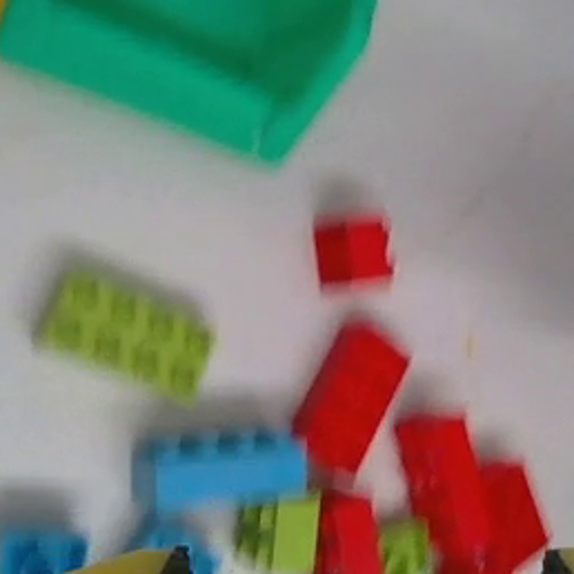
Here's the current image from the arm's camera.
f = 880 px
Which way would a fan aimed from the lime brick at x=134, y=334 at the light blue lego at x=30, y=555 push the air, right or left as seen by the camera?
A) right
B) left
B) left
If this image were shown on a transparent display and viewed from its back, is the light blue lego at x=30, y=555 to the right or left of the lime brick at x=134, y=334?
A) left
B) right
B) right
